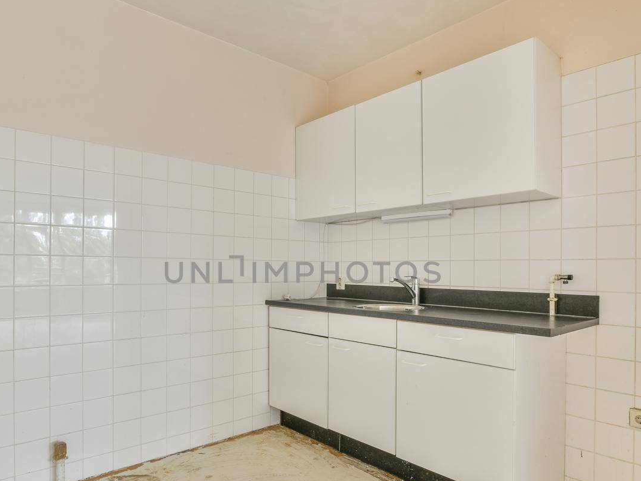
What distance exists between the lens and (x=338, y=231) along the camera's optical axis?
3.30m

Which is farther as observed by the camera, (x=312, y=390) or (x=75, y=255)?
(x=312, y=390)

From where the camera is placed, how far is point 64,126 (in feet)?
7.06

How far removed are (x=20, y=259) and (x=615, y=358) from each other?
9.25 ft

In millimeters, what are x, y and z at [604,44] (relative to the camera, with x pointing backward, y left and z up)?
(-2117, -1316, 902)

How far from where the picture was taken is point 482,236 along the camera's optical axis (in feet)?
8.05

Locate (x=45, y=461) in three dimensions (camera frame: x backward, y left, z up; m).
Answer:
(-1.97, 1.37, -1.10)

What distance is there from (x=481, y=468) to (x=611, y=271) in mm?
1072

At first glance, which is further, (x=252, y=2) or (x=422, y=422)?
(x=252, y=2)

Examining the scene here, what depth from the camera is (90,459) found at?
6.92ft

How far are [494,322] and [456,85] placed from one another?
4.06 feet

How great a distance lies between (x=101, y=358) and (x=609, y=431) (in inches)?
99.2

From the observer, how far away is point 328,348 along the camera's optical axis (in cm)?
250

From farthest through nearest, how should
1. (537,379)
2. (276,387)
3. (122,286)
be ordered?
1. (276,387)
2. (122,286)
3. (537,379)

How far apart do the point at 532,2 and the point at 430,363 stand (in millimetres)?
1948

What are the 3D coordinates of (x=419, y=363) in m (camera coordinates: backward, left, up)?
(-2.05, -0.47, -0.60)

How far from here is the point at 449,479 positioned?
6.50 ft

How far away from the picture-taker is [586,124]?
214cm

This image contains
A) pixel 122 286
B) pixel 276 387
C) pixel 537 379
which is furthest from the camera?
pixel 276 387

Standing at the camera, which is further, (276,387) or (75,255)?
(276,387)

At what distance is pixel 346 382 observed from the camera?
2384 millimetres

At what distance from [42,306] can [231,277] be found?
1.08m

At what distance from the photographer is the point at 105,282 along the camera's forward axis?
2.21 metres
